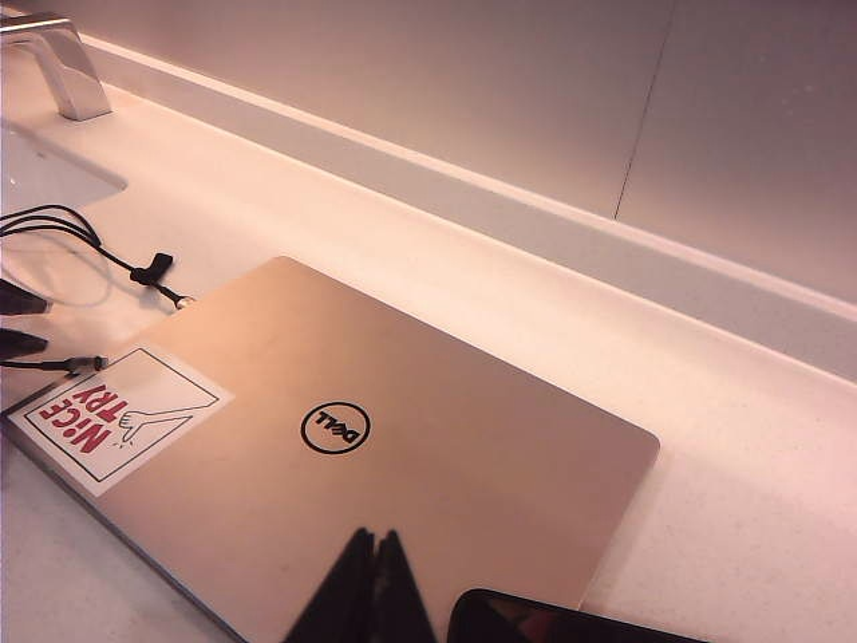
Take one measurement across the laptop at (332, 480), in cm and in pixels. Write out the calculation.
Real size ≈ 30.8 cm
Opposite edges: (105, 370), (580, 601)
Apparent size = √((580 - 105)² + (601 - 370)²) = 528 px
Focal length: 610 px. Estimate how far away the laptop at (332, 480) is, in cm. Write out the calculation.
Depth = focal length · real size / apparent size = 610 · 30.8 / 528 = 35.6 cm
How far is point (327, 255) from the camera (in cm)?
54.1
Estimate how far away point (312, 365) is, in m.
0.40
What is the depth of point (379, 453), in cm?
34.7
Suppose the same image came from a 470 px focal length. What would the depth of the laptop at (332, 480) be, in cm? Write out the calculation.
Depth = focal length · real size / apparent size = 470 · 30.8 / 528 = 27.4 cm
